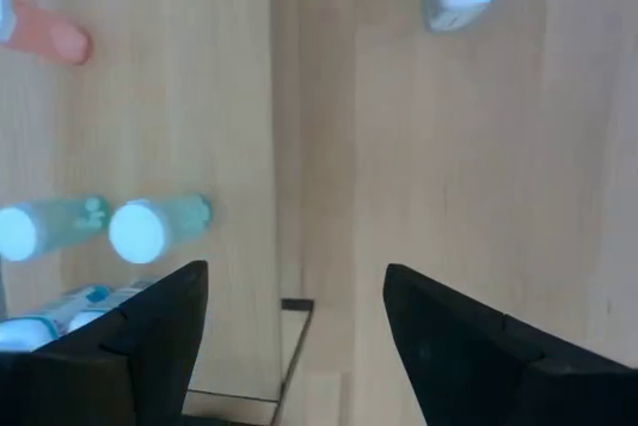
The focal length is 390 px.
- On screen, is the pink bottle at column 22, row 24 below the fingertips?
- No
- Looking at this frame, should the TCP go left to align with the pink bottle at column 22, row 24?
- Yes
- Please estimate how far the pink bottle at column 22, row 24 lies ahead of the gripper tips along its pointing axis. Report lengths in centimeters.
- 10.1 centimeters
